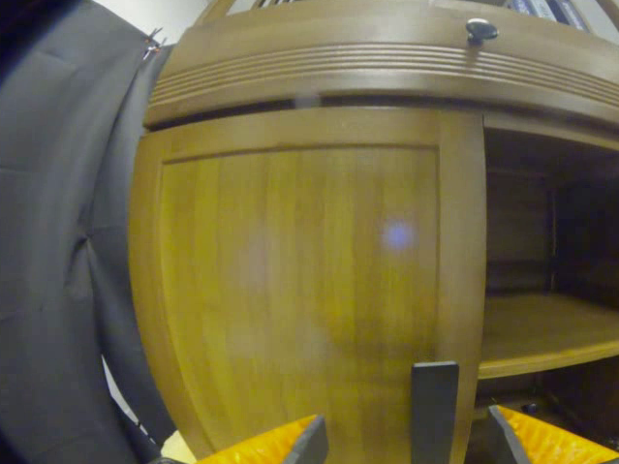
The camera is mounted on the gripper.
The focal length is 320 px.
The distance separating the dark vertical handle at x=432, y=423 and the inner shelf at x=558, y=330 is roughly 226 millimeters.
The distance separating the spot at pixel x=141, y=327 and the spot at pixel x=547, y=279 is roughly 719 millimeters.
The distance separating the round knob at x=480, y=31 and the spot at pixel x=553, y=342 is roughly 357 millimeters.
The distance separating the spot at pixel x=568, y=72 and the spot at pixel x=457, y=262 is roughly 244 millimeters.
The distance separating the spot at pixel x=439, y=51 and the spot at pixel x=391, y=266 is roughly 212 millimeters.
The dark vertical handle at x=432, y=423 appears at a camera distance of 168 millimeters.
